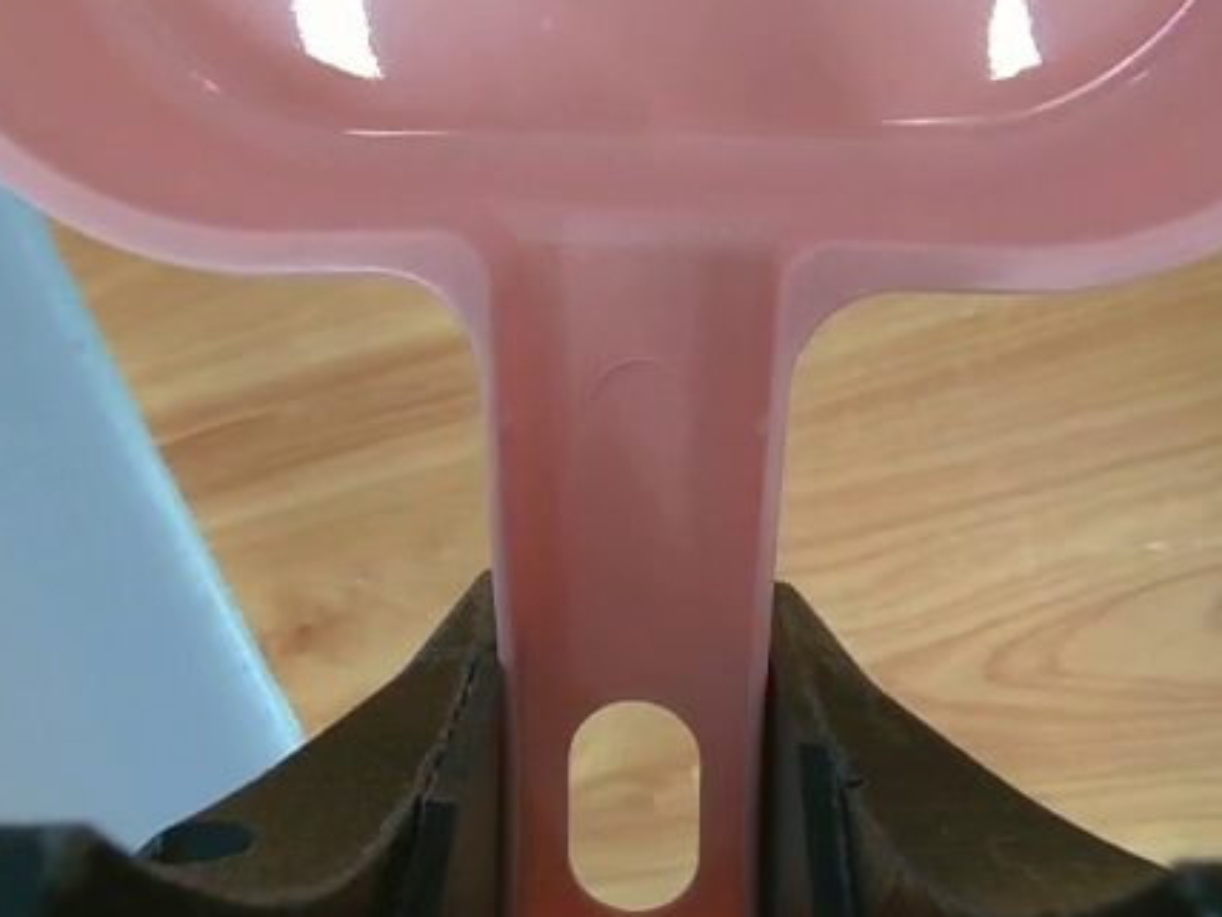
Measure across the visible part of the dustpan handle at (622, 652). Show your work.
Real size ≈ 2.4 cm
Edges: (503, 652), (763, 652)
Size in pixels = 763 − 503 = 260 px
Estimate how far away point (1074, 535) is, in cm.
22.6
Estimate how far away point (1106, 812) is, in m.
0.244
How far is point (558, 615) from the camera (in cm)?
11.0
